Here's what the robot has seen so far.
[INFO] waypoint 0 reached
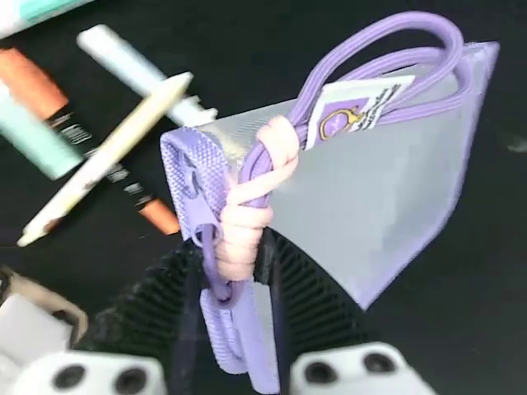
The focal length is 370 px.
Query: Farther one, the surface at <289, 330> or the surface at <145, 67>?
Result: The surface at <145, 67>.
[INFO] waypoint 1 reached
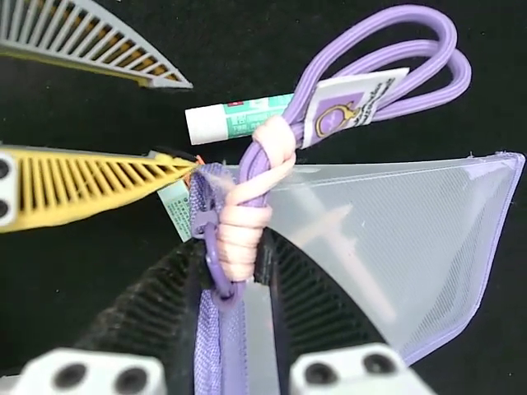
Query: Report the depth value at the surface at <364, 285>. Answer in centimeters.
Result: 25.2 cm.
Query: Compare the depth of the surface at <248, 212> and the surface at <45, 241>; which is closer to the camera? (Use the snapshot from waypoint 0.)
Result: The surface at <248, 212>.
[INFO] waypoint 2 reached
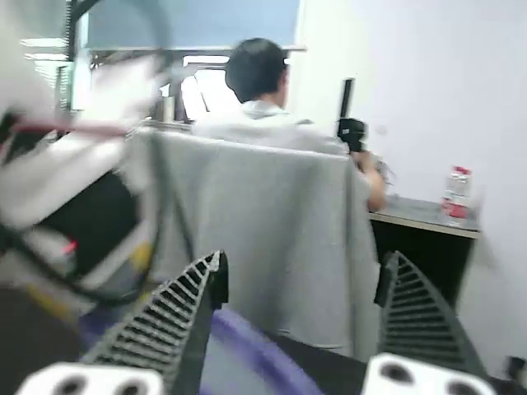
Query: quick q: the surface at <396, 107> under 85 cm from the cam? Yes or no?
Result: No.
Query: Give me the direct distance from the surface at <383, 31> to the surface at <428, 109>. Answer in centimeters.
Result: 40.5 cm.
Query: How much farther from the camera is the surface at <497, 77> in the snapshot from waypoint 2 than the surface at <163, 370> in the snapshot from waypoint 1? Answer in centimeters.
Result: 141.3 cm.
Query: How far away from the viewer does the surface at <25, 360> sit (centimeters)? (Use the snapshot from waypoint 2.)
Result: 36.3 cm.
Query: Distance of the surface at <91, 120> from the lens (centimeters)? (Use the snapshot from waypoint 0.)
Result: 22.7 cm.
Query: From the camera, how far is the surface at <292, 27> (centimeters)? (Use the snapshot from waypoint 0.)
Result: 23.1 cm.
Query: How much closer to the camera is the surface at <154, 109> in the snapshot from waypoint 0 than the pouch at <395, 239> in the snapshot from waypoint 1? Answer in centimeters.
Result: 3.5 cm.
